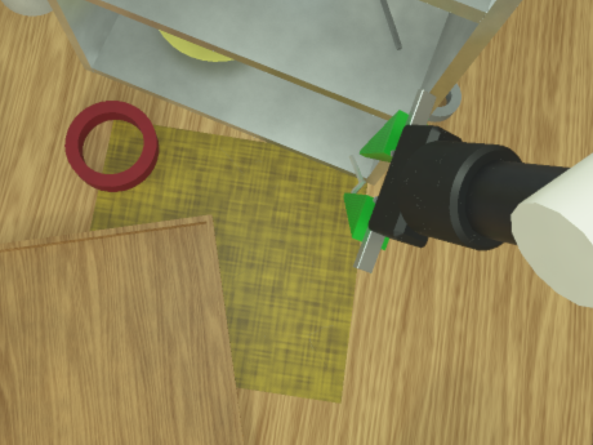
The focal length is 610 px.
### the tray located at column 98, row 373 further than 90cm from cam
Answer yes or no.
no

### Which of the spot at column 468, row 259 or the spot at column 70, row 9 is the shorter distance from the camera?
the spot at column 70, row 9

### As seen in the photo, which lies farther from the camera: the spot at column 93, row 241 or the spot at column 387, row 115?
the spot at column 93, row 241

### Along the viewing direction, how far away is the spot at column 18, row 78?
74.0cm

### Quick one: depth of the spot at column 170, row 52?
75.1cm

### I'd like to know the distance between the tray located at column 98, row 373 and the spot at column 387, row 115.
41.7cm

